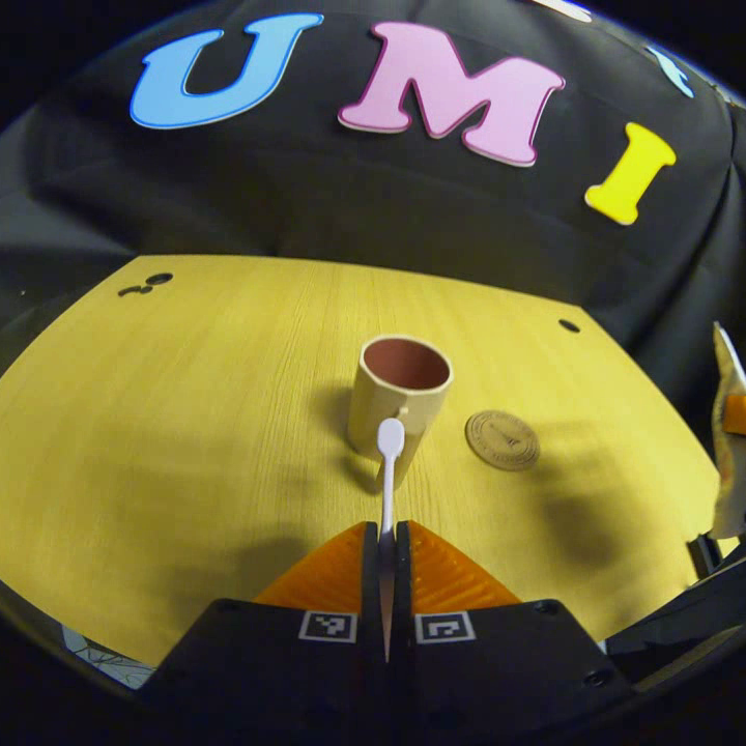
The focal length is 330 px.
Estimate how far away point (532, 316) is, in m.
0.618
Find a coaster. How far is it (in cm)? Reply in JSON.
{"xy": [501, 440], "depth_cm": 34.1}
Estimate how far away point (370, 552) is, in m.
0.109
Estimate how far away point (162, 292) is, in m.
0.453
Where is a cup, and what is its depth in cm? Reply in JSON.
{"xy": [399, 399], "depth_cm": 23.1}
